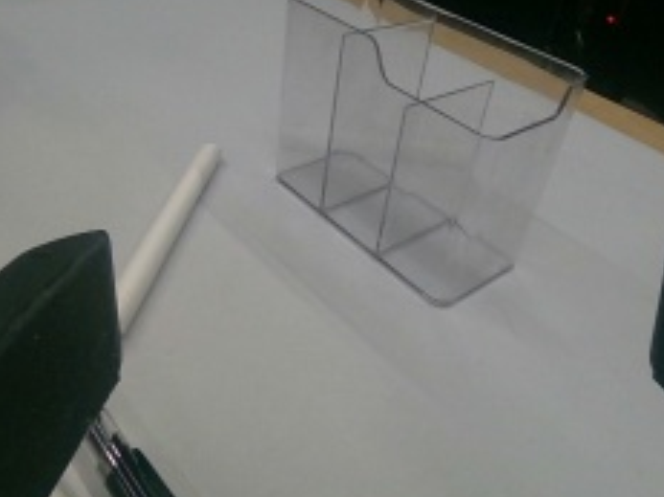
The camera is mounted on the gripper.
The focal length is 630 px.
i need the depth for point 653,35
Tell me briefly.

From the viewpoint of this photo, point 653,35 is 188.6 centimetres away.

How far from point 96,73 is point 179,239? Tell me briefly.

Between point 179,239 and point 96,73, the distance is 19.6 centimetres.

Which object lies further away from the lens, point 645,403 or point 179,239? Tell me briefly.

When point 645,403 and point 179,239 are compared by camera distance, the farther is point 179,239.

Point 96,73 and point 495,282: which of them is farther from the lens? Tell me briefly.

As for point 96,73 and point 495,282, the farther away is point 96,73.

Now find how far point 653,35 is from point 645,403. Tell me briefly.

Between point 645,403 and point 653,35, the distance is 197.6 centimetres.

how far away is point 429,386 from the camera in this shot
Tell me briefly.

The estimated depth of point 429,386 from the camera is 24.6 centimetres.

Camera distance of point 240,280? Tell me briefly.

Point 240,280 lies at roughly 27.9 centimetres from the camera.

